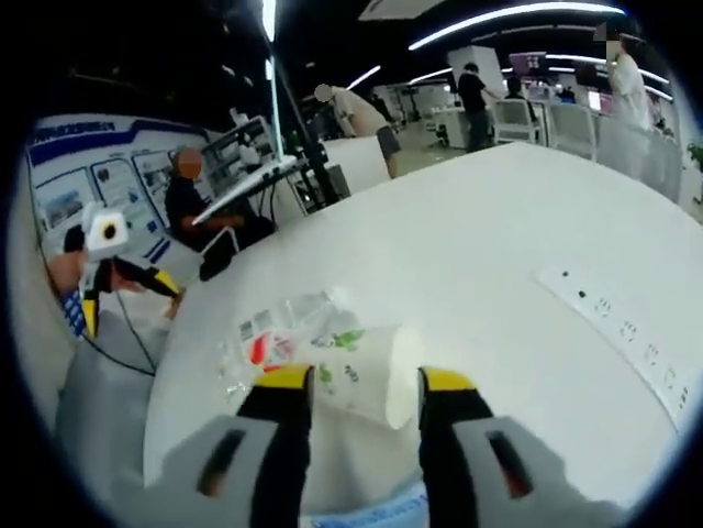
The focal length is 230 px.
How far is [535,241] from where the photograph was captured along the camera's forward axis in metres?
0.236

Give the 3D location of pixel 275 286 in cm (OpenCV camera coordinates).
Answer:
(-13.8, 3.1, 34.7)

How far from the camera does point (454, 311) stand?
0.208 meters

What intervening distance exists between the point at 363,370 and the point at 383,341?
2.1 centimetres

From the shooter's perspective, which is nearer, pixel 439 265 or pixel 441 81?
pixel 439 265

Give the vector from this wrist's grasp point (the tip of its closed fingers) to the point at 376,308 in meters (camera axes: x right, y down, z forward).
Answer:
(0.004, -0.011, 0.118)

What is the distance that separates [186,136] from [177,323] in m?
4.612

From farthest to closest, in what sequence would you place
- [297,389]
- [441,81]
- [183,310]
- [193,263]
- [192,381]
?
1. [441,81]
2. [193,263]
3. [183,310]
4. [192,381]
5. [297,389]

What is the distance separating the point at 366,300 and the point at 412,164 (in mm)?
3553

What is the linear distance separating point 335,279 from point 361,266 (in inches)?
1.58

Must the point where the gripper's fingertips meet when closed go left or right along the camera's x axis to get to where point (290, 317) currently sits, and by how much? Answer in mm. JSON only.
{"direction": "left", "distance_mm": 77}

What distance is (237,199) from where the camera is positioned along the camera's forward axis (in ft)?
1.384

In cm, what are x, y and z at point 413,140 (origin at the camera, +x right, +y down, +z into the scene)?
(113.9, -280.1, 446.2)

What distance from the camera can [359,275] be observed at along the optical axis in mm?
301

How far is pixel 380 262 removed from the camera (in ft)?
1.011

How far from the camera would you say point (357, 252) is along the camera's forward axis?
1.132 feet

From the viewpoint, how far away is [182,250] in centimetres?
199.1

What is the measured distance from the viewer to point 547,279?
18.8cm

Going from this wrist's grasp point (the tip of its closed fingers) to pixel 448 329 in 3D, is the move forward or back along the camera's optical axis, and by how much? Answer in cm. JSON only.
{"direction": "forward", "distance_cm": 6.7}

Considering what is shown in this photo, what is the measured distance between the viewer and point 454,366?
0.540ft

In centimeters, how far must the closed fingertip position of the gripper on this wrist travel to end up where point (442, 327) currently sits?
9.5

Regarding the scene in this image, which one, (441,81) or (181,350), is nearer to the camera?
(181,350)

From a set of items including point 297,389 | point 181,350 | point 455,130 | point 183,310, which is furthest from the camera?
point 455,130

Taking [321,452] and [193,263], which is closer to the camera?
[321,452]

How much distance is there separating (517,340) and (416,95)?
5969 millimetres

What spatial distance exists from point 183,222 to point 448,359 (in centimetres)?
147.4

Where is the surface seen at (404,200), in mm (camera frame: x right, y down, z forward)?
(86, -133, 444)
